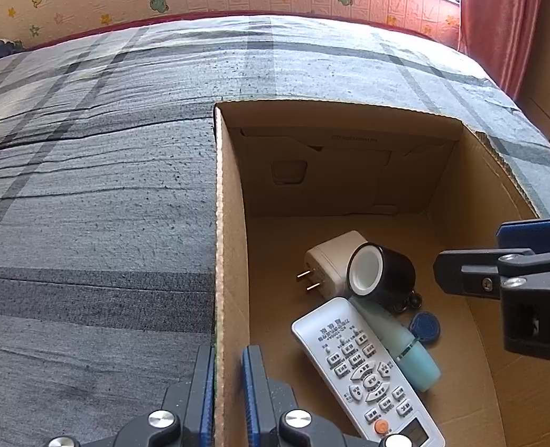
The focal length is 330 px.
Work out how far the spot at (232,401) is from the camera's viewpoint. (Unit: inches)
The depth is 3.8 inches.
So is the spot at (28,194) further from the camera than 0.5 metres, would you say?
no
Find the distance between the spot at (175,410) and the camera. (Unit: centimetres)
Maybe 7.5 centimetres.
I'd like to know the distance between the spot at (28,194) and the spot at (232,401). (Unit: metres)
Approximately 0.371 metres.
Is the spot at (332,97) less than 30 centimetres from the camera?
no
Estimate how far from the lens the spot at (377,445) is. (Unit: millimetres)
The camera is 68 millimetres from the spot at (377,445).
